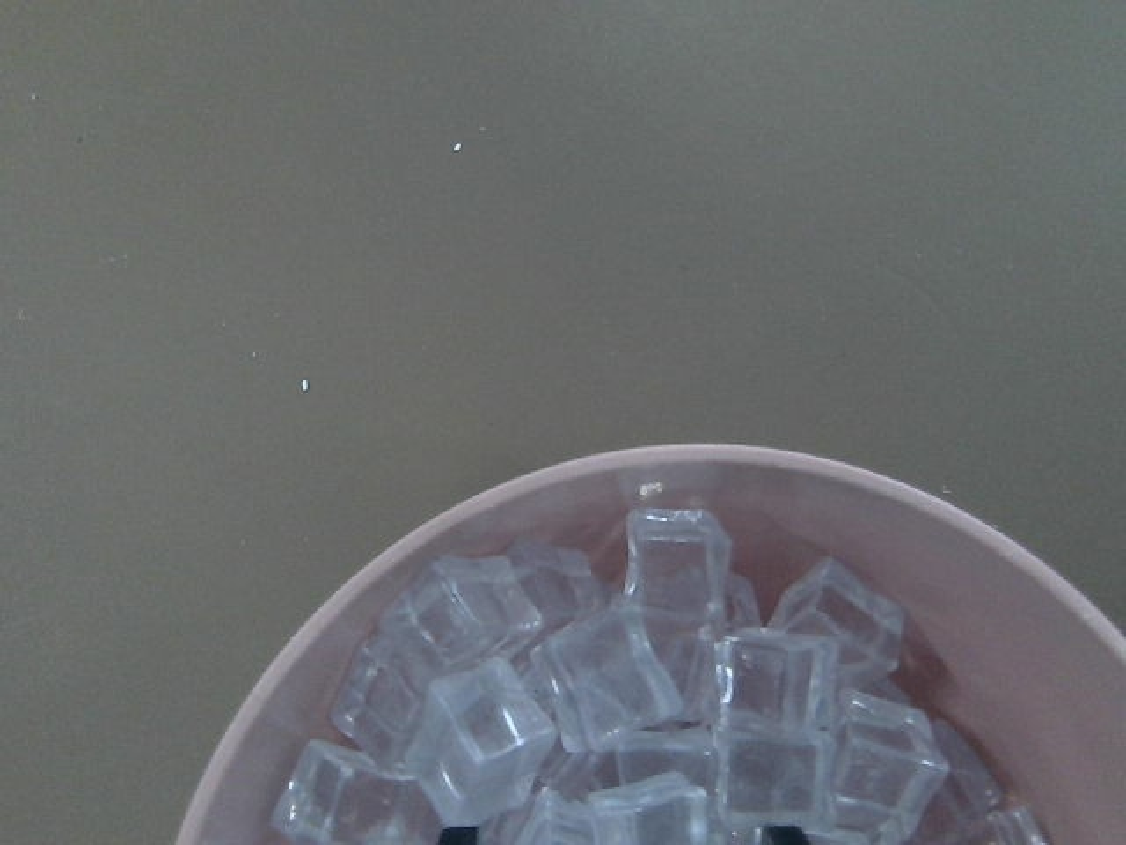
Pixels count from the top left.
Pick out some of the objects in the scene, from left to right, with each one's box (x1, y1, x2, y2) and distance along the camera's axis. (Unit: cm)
pink bowl: [176, 445, 1126, 845]; 17.7 cm
clear plastic ice cube: [271, 741, 442, 845]; 17.0 cm
clear plastic ice cube: [331, 634, 436, 776]; 17.2 cm
clear plastic ice cube: [380, 556, 544, 672]; 17.4 cm
clear plastic ice cube: [406, 657, 558, 827]; 16.1 cm
clear plastic ice cube: [507, 539, 609, 637]; 18.5 cm
clear plastic ice cube: [530, 606, 683, 753]; 17.2 cm
clear plastic ice cube: [538, 743, 619, 799]; 17.1 cm
clear plastic ice cube: [614, 727, 718, 794]; 17.5 cm
clear plastic ice cube: [625, 509, 730, 628]; 18.0 cm
clear plastic ice cube: [714, 628, 839, 731]; 18.1 cm
clear plastic ice cube: [714, 725, 834, 829]; 17.7 cm
clear plastic ice cube: [725, 572, 762, 630]; 19.3 cm
clear plastic ice cube: [767, 558, 904, 688]; 18.9 cm
clear plastic ice cube: [832, 692, 948, 845]; 18.3 cm
clear plastic ice cube: [910, 720, 1003, 845]; 19.5 cm

